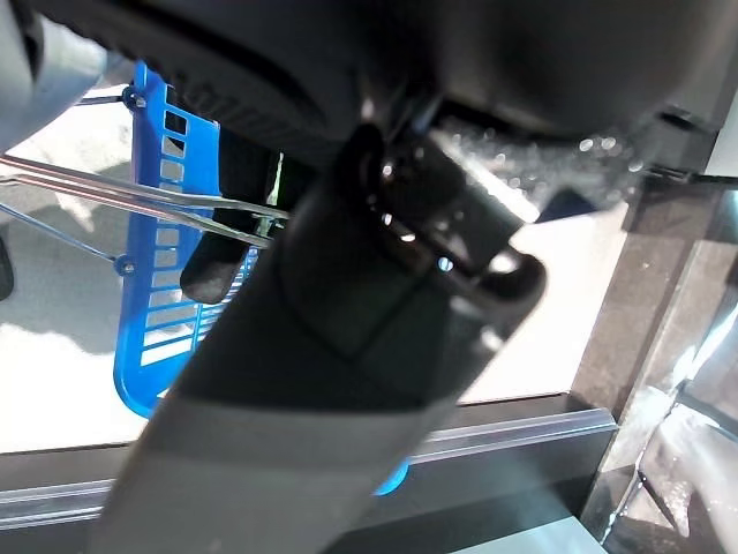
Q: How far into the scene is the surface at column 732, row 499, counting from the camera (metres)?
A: 0.769 metres
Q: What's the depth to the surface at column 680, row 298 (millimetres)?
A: 727 millimetres
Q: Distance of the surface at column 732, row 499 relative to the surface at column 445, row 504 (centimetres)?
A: 68.8 centimetres
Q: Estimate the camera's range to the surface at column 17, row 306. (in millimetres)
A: 472 millimetres
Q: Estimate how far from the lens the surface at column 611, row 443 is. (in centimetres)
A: 84.6 centimetres
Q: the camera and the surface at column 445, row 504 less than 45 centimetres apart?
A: no
